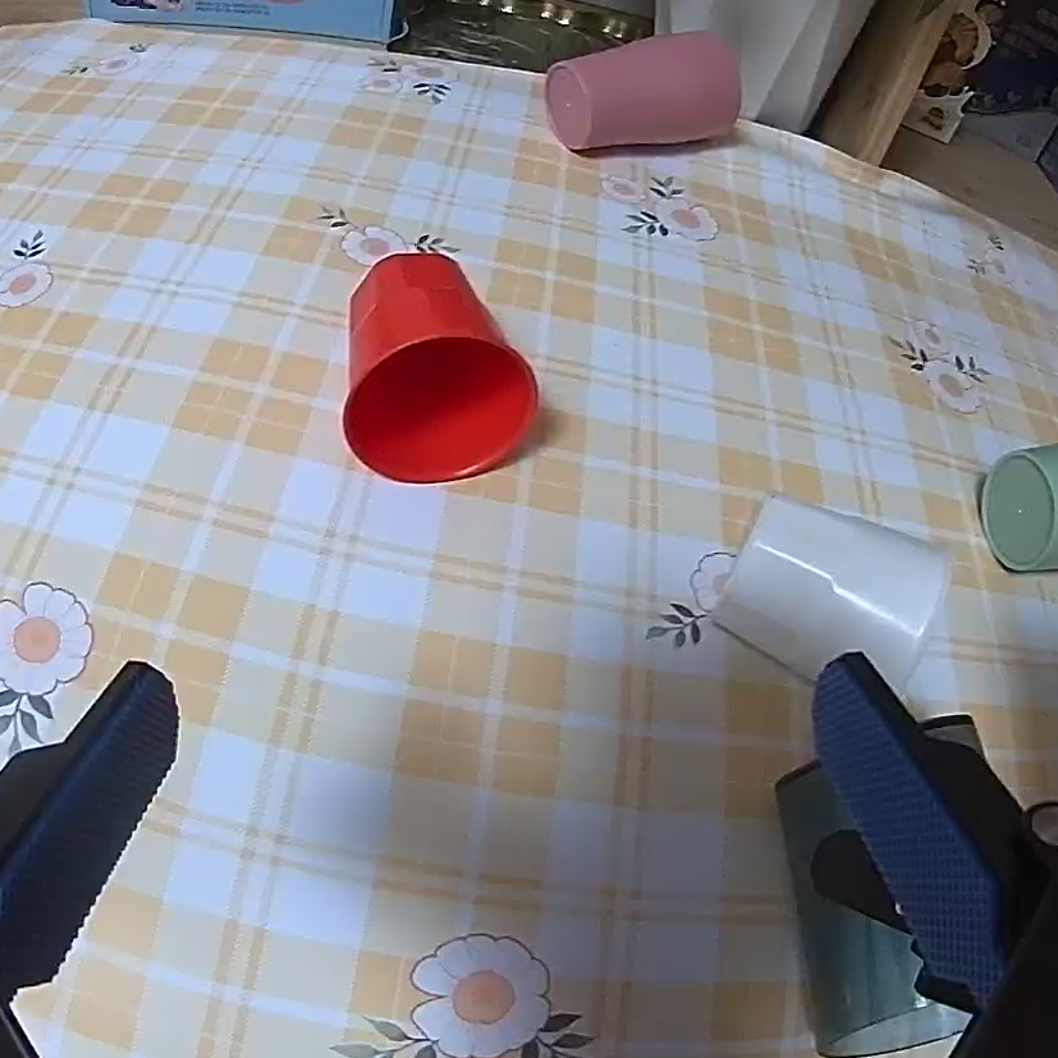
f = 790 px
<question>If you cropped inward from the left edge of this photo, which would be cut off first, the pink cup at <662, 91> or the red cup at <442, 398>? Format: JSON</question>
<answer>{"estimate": "the red cup"}</answer>
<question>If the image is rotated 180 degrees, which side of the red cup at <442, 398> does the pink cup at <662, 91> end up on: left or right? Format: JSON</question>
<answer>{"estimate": "left"}</answer>
